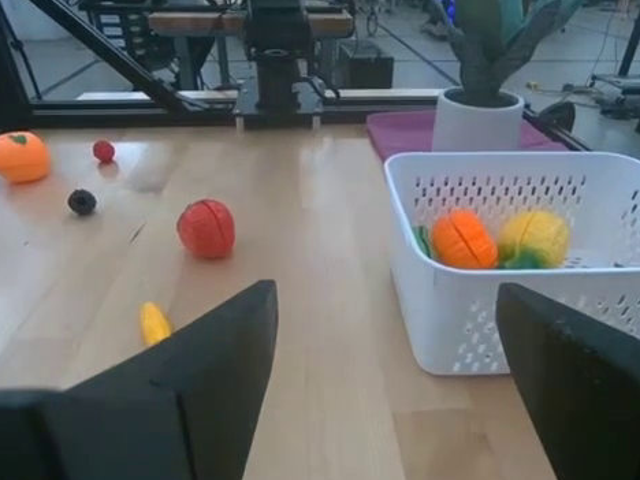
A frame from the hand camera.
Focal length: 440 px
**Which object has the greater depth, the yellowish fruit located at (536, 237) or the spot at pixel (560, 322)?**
The yellowish fruit located at (536, 237).

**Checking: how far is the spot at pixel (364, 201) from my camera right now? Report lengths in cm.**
About 45.7cm.

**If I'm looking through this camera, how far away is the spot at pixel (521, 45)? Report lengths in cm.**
About 44.4cm.

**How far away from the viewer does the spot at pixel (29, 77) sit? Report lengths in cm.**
About 65.5cm.

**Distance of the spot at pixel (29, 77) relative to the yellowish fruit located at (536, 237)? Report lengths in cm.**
About 71.0cm.

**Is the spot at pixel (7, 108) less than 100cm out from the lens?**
Yes.

